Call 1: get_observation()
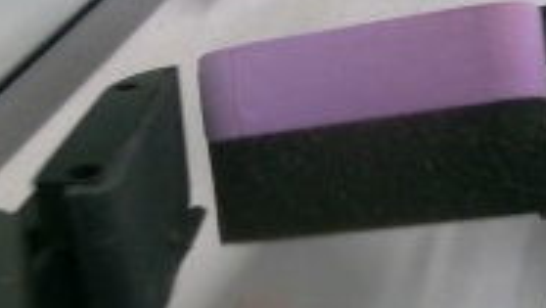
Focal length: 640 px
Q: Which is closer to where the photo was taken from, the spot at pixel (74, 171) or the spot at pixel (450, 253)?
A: The spot at pixel (74, 171).
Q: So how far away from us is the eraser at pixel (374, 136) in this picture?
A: Around 0.099 metres.
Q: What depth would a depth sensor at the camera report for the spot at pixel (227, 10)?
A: Around 0.234 metres.
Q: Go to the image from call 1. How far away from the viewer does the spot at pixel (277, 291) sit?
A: Around 0.196 metres.
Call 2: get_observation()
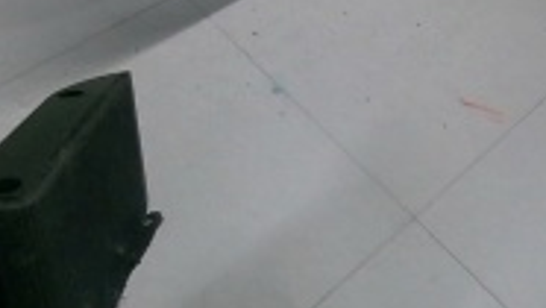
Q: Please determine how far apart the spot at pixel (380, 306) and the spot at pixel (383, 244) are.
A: Around 0.016 metres.
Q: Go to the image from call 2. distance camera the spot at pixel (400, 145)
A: Around 0.169 metres.
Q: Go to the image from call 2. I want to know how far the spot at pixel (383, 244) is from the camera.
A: Around 0.154 metres.
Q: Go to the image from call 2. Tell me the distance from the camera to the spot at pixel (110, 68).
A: Around 0.173 metres.
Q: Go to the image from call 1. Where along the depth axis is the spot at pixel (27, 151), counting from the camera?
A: Around 0.182 metres.
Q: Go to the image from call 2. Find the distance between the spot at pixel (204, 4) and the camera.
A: Around 0.188 metres.
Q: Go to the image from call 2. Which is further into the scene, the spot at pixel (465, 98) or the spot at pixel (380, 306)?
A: The spot at pixel (465, 98).
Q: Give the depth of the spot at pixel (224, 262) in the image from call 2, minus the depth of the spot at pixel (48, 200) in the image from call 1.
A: 0.066 metres.
